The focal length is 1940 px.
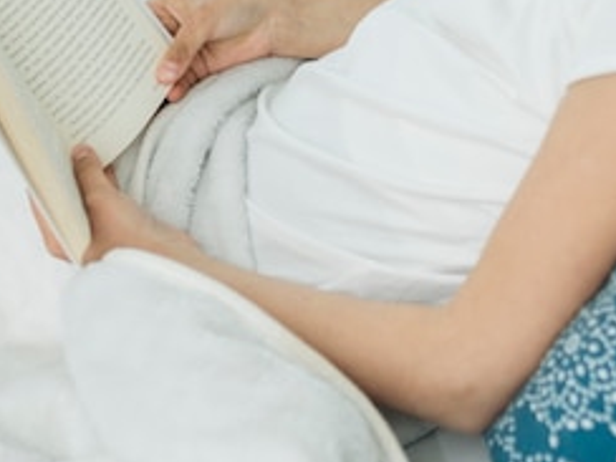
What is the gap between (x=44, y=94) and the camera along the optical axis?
4.79 feet

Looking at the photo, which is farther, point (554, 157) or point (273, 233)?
point (273, 233)

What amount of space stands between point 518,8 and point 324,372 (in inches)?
12.5

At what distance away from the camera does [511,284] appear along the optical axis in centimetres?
125

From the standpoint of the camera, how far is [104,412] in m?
1.32

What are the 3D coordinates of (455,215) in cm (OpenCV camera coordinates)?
(11, -1, 141)

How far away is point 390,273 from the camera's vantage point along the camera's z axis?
1.42 meters

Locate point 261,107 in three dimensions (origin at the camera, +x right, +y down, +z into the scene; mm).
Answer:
(-38, -100, 1583)

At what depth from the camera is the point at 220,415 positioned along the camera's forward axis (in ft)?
4.13

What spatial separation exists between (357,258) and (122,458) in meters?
0.24

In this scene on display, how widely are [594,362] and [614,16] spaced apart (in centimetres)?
24

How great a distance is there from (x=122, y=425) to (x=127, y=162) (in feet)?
1.08

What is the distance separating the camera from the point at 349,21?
1730 mm

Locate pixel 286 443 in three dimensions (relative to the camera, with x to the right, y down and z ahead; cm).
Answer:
(-1, 13, 122)

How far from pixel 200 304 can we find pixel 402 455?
7.1 inches

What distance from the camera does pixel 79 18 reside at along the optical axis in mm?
1515

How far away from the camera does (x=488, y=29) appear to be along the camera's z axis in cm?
143

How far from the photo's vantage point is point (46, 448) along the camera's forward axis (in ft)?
4.56

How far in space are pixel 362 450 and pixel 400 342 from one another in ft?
0.30

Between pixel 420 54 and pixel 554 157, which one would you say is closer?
pixel 554 157

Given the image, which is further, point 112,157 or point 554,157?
point 112,157
